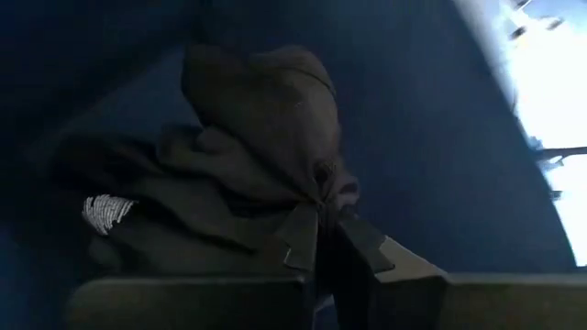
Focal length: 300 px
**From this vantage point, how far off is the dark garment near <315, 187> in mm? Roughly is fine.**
103

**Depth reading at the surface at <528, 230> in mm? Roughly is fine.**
196

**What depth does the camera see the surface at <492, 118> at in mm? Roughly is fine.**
182

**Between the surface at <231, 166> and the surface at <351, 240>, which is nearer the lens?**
surface at <351, 240>

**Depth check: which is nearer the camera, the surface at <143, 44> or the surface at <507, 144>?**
surface at <507, 144>

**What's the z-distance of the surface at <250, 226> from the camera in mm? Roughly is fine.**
110

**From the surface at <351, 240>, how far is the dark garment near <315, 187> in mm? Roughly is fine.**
34

